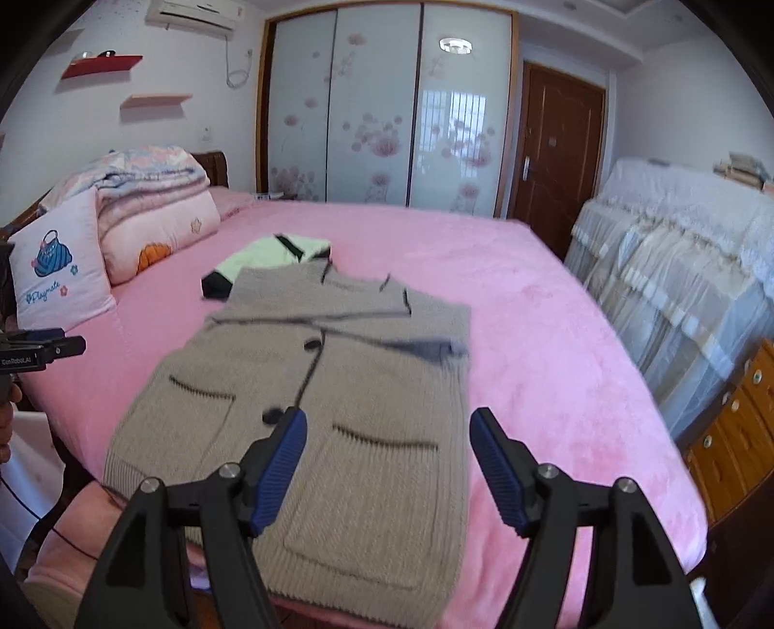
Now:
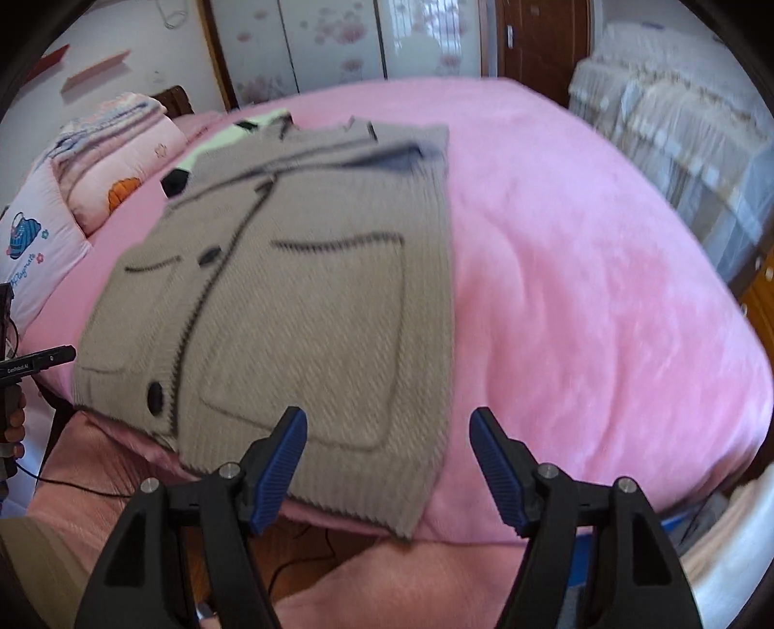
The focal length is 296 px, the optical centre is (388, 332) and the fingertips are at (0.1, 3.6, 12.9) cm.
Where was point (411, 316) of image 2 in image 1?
[442, 510]
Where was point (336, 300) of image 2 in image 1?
[392, 492]
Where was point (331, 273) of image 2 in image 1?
[386, 469]
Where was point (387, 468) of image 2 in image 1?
[420, 599]
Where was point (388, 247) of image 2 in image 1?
[427, 453]
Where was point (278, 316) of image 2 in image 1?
[348, 497]
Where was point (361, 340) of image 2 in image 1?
[410, 524]
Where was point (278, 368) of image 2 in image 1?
[351, 536]
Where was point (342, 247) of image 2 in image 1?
[393, 447]
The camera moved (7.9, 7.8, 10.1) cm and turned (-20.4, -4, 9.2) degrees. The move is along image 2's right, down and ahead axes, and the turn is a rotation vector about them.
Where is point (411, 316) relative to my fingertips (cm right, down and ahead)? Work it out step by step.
Match in image 1: (442, 510)
Lens distortion: too large to triangulate
Depth by eye ≈ 19.5 cm
Right of the camera = (x − centre x) × depth ÷ focal length = (411 − 388) × 19.5 ÷ 296 = 1.5 cm
Down from the camera = (y − centre y) × depth ÷ focal length = (316 − 332) × 19.5 ÷ 296 = -1.1 cm
Offset = (right, down, depth) − fingertips = (1.5, -1.1, 19.5) − (0.1, 3.6, 12.9) = (1.4, -4.7, 6.6) cm
Would the fingertips close on that exact spot? no
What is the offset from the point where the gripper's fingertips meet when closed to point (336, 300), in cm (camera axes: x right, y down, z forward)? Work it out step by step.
Match in image 1: (392, 492)
Lens distortion: large, but it mostly cancels out here
Without the rotation = (392, 492) rotated by (20.4, 4, -9.2) degrees = (426, 371)
Parallax in x = 426 − 336 = 90 px
Pixels from centre = 426 − 388 = 38 px
Depth = (focal length × move right − pixels from centre × move ahead) ÷ parallax = (296 × 7.9 − 38 × 10.1) ÷ 90 = (2338.4 − 383.8) ÷ 90 = 1954.6 ÷ 90 = 21.7 cm
Right of the camera = (x − centre x) × depth ÷ focal length = (336 − 388) × 21.7 ÷ 296 = -3.8 cm
Down from the camera = (y − centre y) × depth ÷ focal length = (300 − 332) × 21.7 ÷ 296 = -2.3 cm
Offset = (right, down, depth) − fingertips = (-3.8, -2.3, 21.7) − (0.1, 3.6, 12.9) = (-3.9, -5.9, 8.8) cm
Would the fingertips close on that exact spot? no
